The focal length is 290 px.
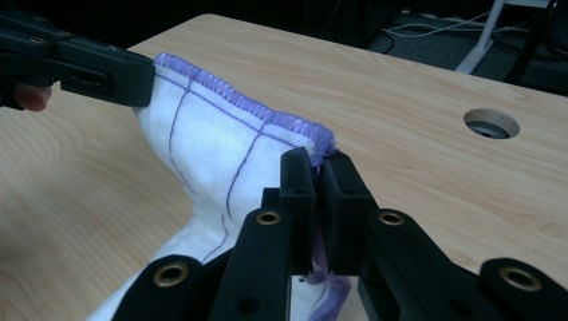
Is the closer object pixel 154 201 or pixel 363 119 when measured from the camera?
pixel 154 201

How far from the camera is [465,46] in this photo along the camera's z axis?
5.306 ft

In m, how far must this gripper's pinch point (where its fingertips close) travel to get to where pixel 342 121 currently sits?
0.223

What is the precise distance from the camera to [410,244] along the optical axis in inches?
2.39

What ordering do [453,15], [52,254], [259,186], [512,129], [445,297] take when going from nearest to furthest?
1. [445,297]
2. [259,186]
3. [52,254]
4. [512,129]
5. [453,15]

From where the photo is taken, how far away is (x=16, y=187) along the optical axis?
0.296m

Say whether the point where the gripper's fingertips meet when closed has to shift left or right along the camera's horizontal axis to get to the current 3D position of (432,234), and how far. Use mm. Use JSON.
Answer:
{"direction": "right", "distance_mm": 104}

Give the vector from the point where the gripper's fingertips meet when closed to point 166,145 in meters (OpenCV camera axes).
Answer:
(-0.071, -0.015, 0.043)

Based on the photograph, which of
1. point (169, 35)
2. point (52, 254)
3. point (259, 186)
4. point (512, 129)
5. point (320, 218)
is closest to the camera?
point (320, 218)

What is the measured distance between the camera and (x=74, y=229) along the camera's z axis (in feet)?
0.831

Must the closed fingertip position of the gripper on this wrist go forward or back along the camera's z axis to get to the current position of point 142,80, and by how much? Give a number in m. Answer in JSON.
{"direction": "forward", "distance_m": 0.032}

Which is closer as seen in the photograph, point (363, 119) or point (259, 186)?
point (259, 186)

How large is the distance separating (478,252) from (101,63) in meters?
0.261

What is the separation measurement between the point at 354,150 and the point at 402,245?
23.4 cm

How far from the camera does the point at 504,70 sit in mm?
1422

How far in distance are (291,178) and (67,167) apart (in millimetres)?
328

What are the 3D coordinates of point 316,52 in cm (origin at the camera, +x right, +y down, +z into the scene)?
(5.0, -16.2, 43.9)

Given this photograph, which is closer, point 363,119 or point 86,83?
point 86,83

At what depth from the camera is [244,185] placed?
0.127 meters

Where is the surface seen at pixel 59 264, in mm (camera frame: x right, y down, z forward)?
(-179, 83, 231)

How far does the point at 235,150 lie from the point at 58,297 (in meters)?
0.196

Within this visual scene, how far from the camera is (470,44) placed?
5.295ft

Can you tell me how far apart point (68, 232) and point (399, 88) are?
37.6cm

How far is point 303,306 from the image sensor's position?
0.534ft

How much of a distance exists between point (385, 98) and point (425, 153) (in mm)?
95

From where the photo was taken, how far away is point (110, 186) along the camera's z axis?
0.285 m

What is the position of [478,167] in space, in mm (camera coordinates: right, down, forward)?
(175, 7, 259)
